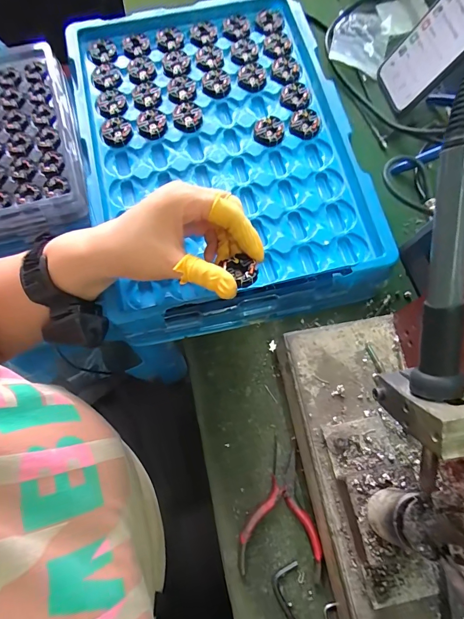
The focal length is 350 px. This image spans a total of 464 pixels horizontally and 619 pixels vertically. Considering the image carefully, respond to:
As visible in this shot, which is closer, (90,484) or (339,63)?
(90,484)

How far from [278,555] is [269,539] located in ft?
0.049

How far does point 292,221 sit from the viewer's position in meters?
0.371

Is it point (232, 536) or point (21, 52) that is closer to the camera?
point (232, 536)

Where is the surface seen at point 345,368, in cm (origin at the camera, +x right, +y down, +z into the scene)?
(9.8, 5.7, 30.1)

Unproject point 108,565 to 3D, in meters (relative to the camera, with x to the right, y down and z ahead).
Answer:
(-0.090, 0.189, 0.218)

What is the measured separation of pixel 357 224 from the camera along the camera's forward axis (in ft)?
1.198

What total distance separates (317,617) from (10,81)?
759 millimetres

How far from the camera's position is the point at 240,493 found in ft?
0.971

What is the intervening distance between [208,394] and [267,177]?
233mm

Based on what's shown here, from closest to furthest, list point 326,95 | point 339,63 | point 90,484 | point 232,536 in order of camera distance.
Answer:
point 90,484, point 232,536, point 326,95, point 339,63

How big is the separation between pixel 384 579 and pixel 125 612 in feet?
0.617

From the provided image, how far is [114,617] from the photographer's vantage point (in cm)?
19.9

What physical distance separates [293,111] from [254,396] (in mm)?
310

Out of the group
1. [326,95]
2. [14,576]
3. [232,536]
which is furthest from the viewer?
[326,95]

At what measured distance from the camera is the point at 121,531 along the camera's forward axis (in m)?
0.242

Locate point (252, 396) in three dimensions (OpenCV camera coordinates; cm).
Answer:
(2.0, 9.3, 33.7)

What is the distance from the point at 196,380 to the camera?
1.116 ft

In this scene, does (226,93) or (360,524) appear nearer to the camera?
(360,524)

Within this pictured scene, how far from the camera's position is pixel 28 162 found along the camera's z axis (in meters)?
0.488

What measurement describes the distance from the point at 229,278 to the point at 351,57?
1.401ft

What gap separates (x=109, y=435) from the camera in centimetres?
28.7

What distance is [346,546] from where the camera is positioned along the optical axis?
0.240 meters
